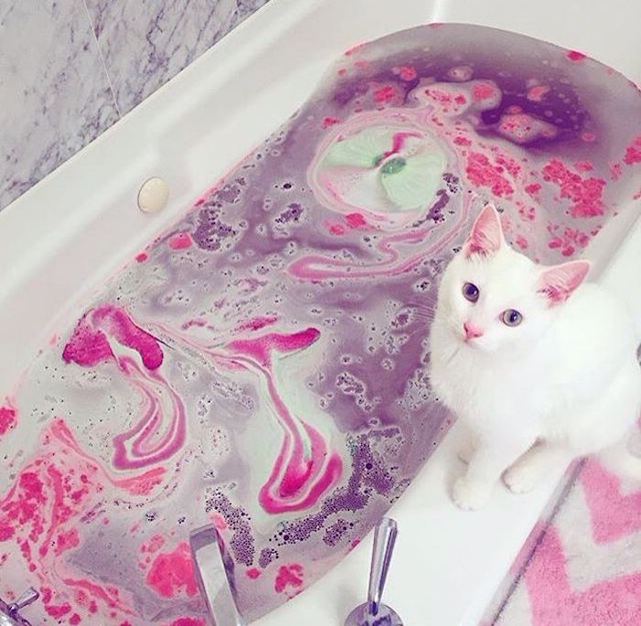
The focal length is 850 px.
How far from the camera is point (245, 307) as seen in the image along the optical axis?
139 centimetres

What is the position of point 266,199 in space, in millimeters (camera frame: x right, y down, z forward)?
(-96, -200, 1505)

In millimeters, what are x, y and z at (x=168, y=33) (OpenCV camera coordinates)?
(-244, -449, 1366)

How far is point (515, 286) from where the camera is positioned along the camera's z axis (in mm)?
823

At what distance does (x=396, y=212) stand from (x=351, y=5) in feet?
1.48

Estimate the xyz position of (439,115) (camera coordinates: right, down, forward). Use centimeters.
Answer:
(23, -38, 163)

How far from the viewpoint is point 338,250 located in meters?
1.46

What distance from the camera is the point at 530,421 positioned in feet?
2.98

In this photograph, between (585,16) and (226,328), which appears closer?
(226,328)

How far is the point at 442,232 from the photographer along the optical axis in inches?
57.9

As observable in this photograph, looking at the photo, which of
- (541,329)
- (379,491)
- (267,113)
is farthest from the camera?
(267,113)

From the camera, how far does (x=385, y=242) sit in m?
1.47

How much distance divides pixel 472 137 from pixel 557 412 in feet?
2.65

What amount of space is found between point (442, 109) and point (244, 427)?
758 millimetres

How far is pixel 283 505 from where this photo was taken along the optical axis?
1203 mm

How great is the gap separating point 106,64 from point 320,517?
74cm

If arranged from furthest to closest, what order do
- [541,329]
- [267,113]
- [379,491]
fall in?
1. [267,113]
2. [379,491]
3. [541,329]

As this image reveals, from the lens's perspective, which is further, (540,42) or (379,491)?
(540,42)

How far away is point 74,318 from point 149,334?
123 mm

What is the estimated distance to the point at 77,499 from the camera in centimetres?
121

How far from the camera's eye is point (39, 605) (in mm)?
1104

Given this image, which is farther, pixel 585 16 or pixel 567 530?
pixel 585 16

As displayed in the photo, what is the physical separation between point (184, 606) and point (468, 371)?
1.66 feet
